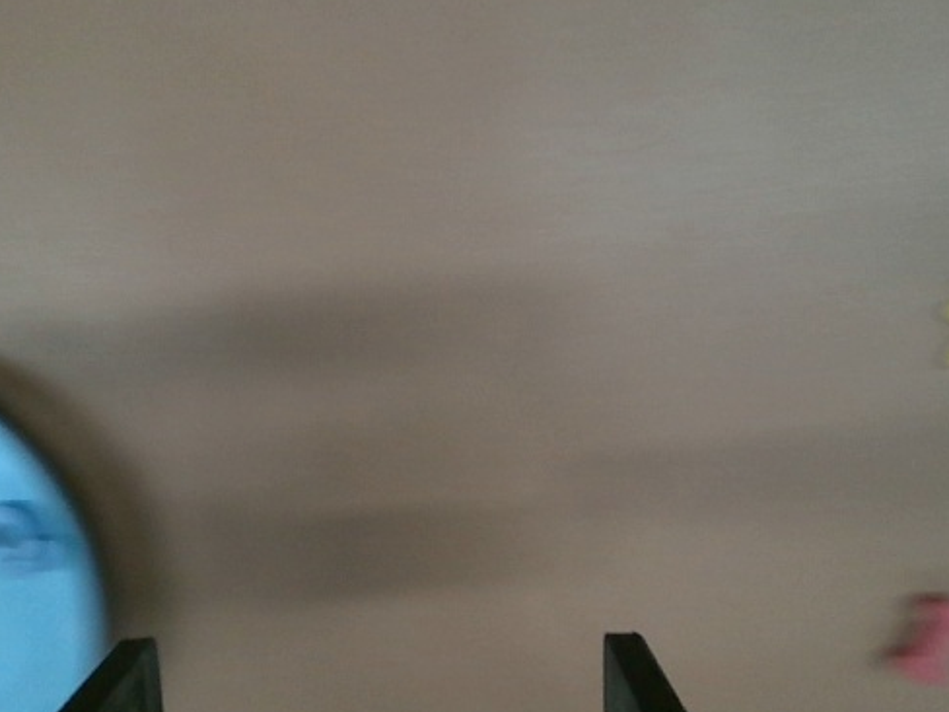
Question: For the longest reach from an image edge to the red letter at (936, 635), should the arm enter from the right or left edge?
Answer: Left

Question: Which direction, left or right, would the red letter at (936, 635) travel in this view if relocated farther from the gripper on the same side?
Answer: Right

